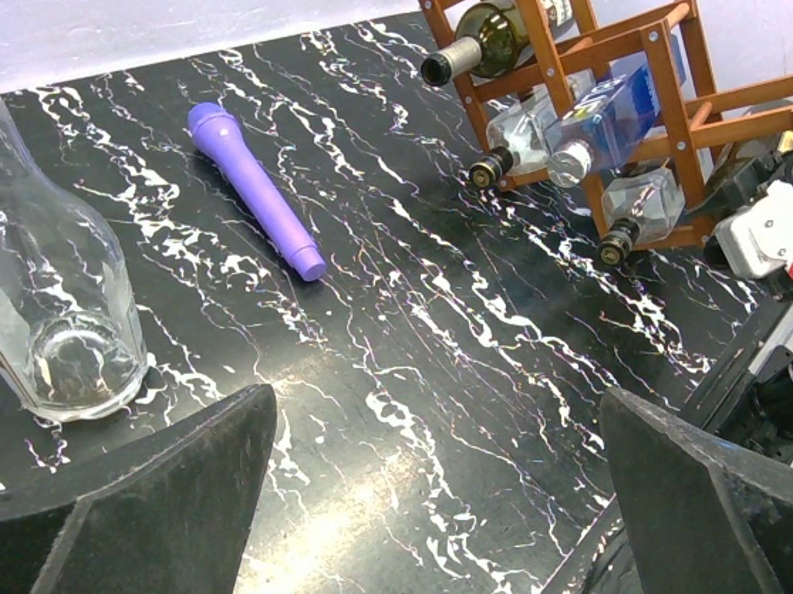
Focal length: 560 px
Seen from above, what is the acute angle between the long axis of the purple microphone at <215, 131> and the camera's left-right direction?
52°

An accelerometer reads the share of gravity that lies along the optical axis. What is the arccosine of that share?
41°

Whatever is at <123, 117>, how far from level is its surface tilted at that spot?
0°

